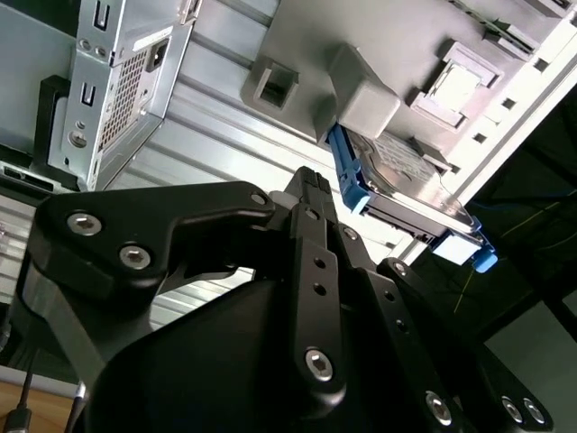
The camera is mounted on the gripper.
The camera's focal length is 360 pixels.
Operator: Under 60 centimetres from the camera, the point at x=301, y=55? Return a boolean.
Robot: True
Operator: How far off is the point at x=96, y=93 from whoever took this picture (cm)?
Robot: About 17.2 centimetres.
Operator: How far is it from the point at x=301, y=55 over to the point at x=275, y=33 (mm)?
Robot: Roughly 29 millimetres.
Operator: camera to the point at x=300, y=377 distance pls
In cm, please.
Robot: Somewhere near 6.1 centimetres.
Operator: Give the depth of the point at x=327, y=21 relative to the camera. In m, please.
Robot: The depth is 0.302 metres.
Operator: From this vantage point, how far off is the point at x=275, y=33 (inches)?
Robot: The point at x=275, y=33 sits about 12.1 inches away.
